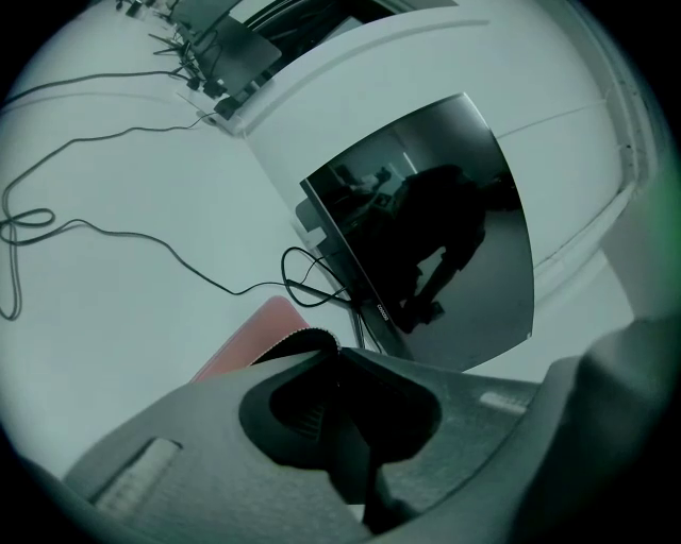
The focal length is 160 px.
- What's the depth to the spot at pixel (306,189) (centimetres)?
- 28.0 cm.
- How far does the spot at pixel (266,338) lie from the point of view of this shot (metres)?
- 0.199 m from the camera.
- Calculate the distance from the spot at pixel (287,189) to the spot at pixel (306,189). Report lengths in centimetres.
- It comes to 21.9 cm.
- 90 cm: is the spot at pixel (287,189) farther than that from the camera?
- No.
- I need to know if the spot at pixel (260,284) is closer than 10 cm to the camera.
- No.
